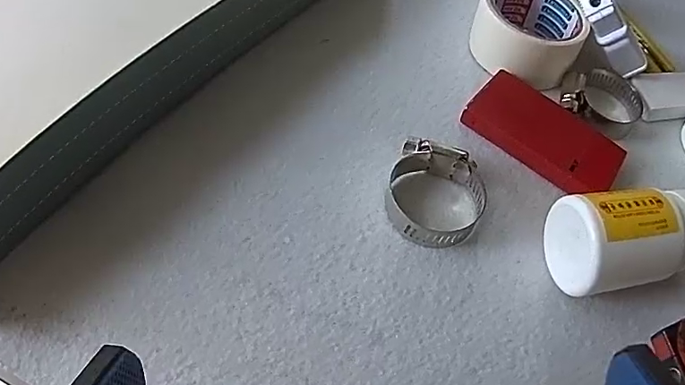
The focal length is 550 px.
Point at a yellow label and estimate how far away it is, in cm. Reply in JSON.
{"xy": [627, 226], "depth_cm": 16.7}
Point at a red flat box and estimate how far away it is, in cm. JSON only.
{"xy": [544, 141], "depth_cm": 21.4}
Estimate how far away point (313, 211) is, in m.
0.196
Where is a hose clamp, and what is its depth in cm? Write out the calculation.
Position in the image: (436, 194)
Edges: (387, 182), (484, 209)
Size in pixels = √((484 - 387)² + (209 - 182)²) = 101 px
Actual size ≈ 3.8 cm
Distance from the camera = focal length × actual size / size in pixels = 550 × 3.8 / 101 = 20.7 cm
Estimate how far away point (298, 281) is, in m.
0.181
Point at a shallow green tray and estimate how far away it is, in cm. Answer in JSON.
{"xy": [136, 112], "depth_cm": 19.2}
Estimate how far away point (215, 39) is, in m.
0.207
